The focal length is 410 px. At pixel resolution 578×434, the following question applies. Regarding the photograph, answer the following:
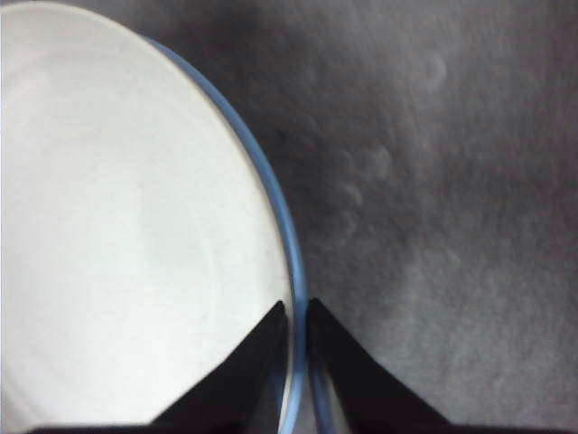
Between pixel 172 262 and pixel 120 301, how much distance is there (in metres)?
0.03

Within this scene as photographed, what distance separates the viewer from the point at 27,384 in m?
0.18

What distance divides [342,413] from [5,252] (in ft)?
0.59

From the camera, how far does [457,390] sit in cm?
16.7

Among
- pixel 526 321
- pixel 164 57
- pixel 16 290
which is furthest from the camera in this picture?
pixel 16 290

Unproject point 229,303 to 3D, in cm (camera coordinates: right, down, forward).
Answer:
(-2.4, 3.2, 14.8)

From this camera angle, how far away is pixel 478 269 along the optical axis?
166 millimetres

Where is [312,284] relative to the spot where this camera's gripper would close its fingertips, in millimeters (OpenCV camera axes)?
(6, 2, 64)

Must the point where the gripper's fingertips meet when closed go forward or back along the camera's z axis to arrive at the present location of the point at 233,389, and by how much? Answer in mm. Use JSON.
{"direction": "back", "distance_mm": 47}

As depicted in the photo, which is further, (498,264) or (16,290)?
(16,290)

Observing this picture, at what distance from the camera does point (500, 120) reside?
0.543 ft

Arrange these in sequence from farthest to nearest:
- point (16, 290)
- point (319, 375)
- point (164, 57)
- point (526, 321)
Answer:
point (16, 290)
point (526, 321)
point (164, 57)
point (319, 375)

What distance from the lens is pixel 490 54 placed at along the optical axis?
167 millimetres

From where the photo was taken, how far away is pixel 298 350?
0.376ft

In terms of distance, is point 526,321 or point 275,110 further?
point 275,110

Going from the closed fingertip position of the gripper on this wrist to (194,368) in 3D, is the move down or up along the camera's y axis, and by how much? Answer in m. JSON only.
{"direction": "down", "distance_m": 0.028}

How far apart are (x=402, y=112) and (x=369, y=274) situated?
0.237 feet

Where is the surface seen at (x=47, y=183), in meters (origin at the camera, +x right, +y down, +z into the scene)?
(-0.105, -0.014, 0.174)

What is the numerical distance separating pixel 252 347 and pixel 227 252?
2.37 inches

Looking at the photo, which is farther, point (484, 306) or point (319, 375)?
point (484, 306)

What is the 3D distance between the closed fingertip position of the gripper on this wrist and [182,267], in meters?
0.06

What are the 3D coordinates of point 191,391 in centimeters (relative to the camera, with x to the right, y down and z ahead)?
(-1.9, 3.2, 7.6)

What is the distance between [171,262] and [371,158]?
96 mm

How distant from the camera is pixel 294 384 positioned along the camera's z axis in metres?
0.12

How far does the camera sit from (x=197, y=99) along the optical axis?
0.467ft

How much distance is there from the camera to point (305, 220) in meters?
0.19

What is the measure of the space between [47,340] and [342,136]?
160 mm
